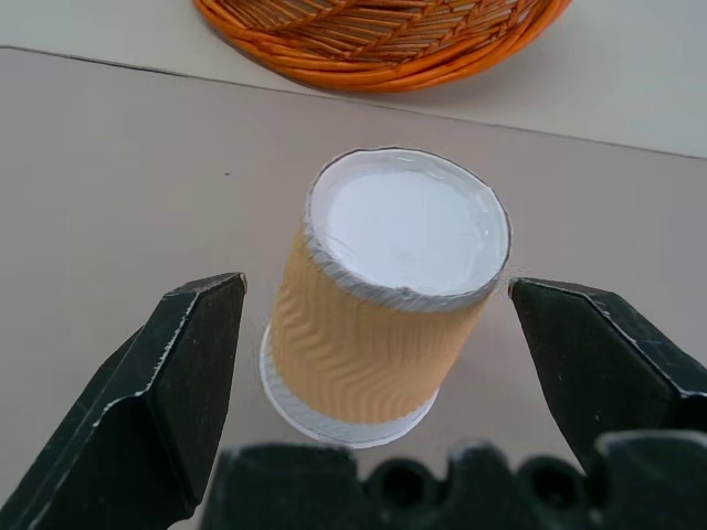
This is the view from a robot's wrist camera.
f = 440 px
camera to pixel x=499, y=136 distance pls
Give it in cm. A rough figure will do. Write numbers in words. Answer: Twenty-six centimetres
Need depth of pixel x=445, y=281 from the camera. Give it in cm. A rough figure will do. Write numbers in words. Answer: Ten centimetres
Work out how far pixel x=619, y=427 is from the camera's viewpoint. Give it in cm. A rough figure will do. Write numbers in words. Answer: Seven centimetres
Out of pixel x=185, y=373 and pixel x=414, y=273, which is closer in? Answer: Pixel x=185, y=373
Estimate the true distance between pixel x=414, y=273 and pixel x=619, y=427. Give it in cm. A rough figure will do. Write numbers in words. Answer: Five centimetres
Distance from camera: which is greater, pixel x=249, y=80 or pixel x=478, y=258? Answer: Pixel x=249, y=80
